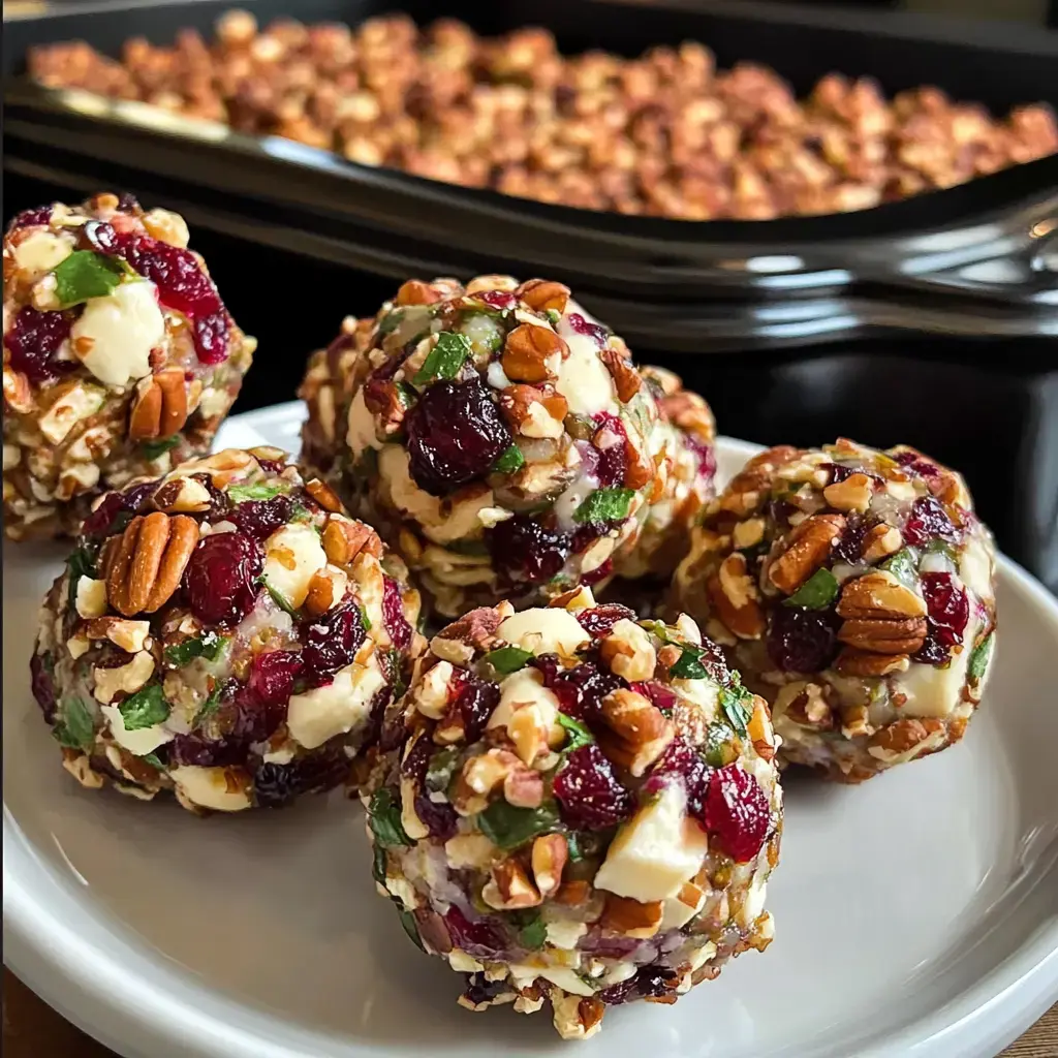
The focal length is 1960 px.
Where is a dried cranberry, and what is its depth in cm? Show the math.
Pixel: (454, 435)
Opposite edges: (429, 492), (478, 378)
Size in pixels = sqrt((478 - 429)**2 + (492 - 378)**2) = 124 px
Physical size ~ 1.5 cm
Distance from the camera = focal length * physical size / size in pixels = 1960 * 1.5 / 124 = 23.7 cm
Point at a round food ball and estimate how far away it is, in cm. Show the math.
Pixel: (578, 809)
Opposite edges: (501, 603), (648, 1000)
Size in pixels = sqrt((648 - 501)**2 + (1000 - 603)**2) = 423 px
Physical size ~ 4.5 cm
Distance from the camera = focal length * physical size / size in pixels = 1960 * 4.5 / 423 = 20.9 cm
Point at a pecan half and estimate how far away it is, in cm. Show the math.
Pixel: (148, 562)
Opposite edges: (116, 609), (182, 515)
Size in pixels = sqrt((182 - 116)**2 + (609 - 515)**2) = 115 px
Physical size ~ 1.4 cm
Distance from the camera = focal length * physical size / size in pixels = 1960 * 1.4 / 115 = 23.9 cm
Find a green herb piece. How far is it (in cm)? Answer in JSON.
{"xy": [517, 823], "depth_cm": 20.4}
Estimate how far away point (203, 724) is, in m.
0.23
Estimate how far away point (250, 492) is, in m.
0.24
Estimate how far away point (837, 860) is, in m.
0.25
